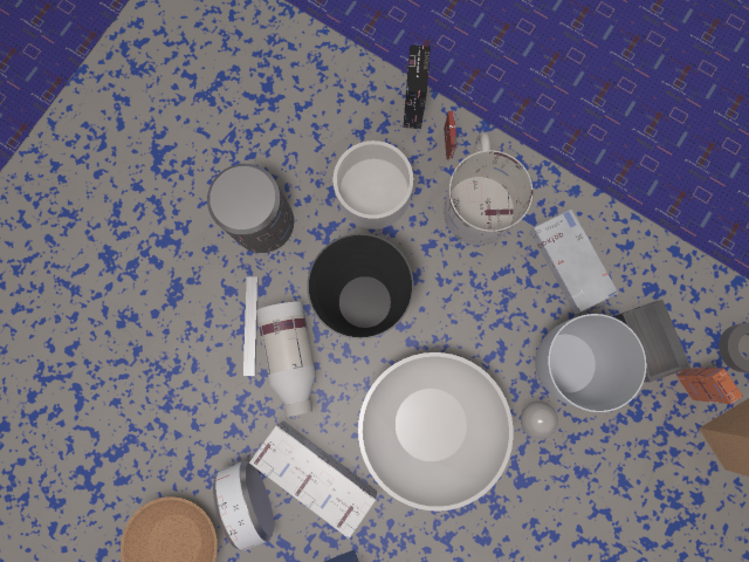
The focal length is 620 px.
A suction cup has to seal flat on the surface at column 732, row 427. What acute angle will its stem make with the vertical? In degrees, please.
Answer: 90
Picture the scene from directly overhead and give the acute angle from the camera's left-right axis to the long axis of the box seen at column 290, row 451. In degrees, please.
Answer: 36
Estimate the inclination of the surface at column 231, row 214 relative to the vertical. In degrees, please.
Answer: 90
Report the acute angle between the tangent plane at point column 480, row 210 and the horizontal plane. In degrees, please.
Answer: 0
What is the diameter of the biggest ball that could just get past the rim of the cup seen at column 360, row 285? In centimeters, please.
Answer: 10
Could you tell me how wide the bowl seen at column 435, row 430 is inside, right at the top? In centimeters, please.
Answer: 15
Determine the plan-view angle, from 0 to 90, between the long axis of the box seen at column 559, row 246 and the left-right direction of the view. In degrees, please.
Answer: 64
